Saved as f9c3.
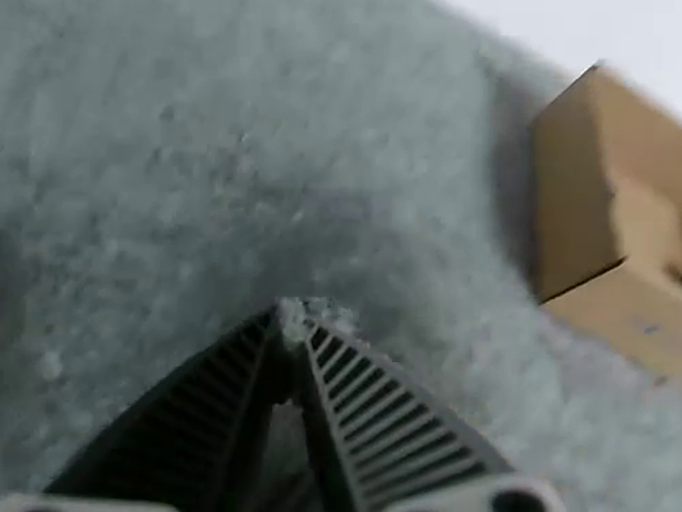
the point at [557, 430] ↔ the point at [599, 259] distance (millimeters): 76
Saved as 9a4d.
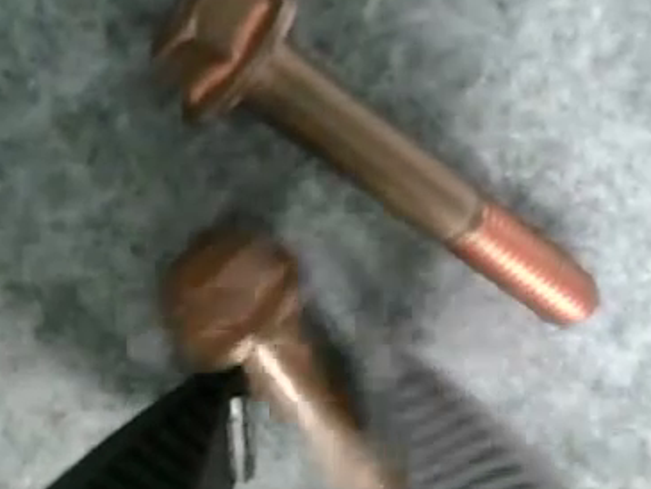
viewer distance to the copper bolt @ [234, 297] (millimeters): 104
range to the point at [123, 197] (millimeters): 105
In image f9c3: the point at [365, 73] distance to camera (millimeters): 324
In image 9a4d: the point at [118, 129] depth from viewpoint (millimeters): 102
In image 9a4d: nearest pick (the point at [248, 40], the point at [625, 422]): point at [248, 40]
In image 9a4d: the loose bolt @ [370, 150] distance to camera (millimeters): 102
